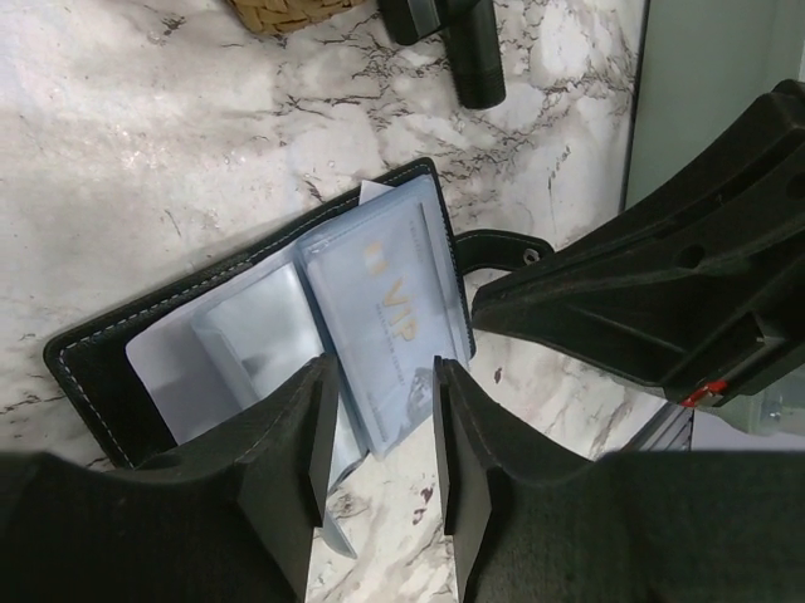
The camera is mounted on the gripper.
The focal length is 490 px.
Input: How far away along the pointing direction is the cards at (384, 303) from the gripper fingertips?
1) 0.040 meters
2) 0.246 meters
3) 0.134 meters
4) 0.073 meters
Output: 1
